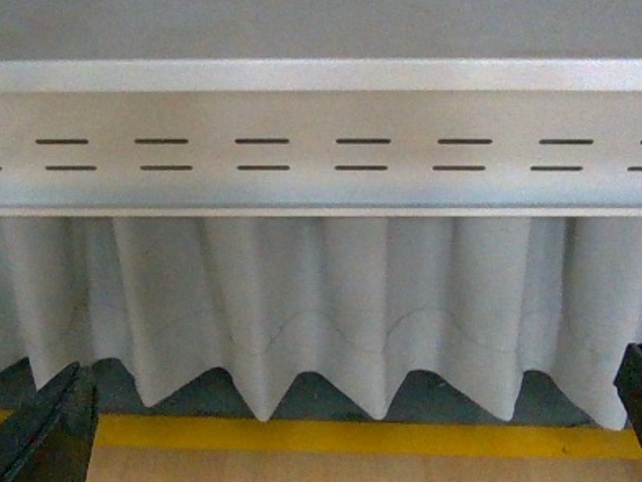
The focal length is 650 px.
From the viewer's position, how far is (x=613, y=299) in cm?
72.3

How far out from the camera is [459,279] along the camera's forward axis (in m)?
0.75

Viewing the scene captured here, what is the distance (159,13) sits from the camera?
1.481ft

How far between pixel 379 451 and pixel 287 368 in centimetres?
14.8

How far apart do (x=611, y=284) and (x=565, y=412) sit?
0.653 feet

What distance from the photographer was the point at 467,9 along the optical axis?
0.46 m

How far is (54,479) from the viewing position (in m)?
0.08

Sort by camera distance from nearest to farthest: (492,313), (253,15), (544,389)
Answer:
1. (253,15)
2. (492,313)
3. (544,389)

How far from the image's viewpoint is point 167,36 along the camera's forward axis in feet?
1.40

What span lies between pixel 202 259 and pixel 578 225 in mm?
418

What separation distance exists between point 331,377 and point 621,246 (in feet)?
1.16

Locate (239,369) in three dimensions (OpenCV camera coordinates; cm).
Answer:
(-9.7, 15.2, 77.5)

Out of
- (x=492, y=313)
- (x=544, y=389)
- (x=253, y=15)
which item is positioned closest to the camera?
(x=253, y=15)

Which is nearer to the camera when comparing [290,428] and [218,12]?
[218,12]

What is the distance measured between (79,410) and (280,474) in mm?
718

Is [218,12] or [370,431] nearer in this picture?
[218,12]

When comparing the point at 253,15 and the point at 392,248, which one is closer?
the point at 253,15

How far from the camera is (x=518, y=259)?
0.71 m

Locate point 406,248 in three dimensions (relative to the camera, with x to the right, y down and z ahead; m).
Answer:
(0.098, 0.008, 0.758)

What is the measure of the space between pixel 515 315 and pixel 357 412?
0.24m

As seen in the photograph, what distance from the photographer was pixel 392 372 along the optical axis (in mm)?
785

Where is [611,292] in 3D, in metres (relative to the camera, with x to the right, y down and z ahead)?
(0.313, 0.055, 0.727)

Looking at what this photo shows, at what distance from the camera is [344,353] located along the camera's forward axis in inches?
30.45
